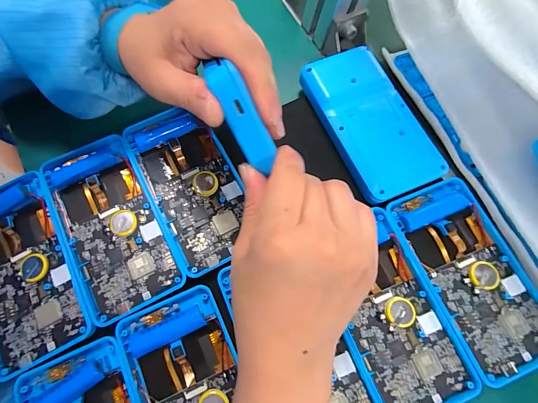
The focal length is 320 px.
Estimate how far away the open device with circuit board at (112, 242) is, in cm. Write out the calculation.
Edge pixels: (79, 148), (142, 308)
Physical size: about 13.3 cm
Apparent size = sqrt((142 - 79)^2 + (308 - 148)^2) = 172 px
Distance = focal length * physical size / apparent size = 320 * 13.3 / 172 = 24.7 cm
